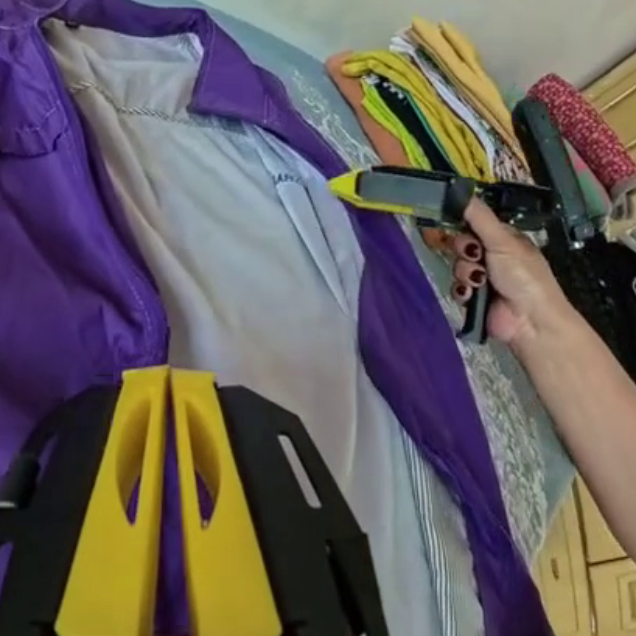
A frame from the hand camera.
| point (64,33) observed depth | 37.1 cm |
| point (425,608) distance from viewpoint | 36.5 cm |
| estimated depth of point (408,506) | 41.2 cm |
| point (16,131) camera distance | 27.1 cm |
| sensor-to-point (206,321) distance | 31.7 cm |
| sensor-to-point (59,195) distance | 27.0 cm |
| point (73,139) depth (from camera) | 29.3 cm |
